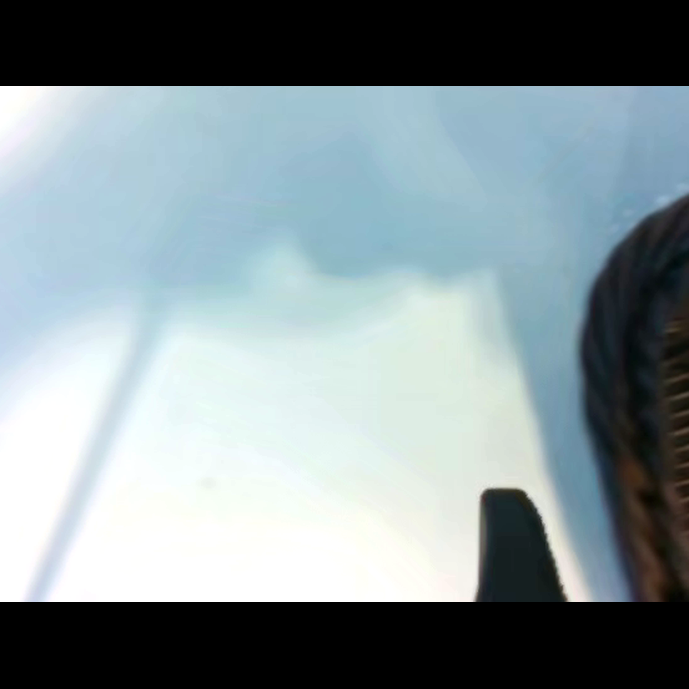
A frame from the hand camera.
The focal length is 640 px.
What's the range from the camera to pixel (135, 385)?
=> 21.8 cm
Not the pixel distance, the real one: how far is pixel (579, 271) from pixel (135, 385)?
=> 15.0 cm
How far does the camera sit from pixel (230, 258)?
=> 21.2 cm
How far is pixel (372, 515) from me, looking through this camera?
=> 22.0 cm
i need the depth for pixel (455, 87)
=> 20.2 cm
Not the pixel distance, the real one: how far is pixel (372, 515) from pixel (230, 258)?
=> 9.7 cm
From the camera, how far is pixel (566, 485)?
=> 21.5 cm
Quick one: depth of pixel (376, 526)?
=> 22.0 cm
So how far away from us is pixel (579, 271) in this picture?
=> 20.7 cm
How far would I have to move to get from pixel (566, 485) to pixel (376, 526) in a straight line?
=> 6.4 cm
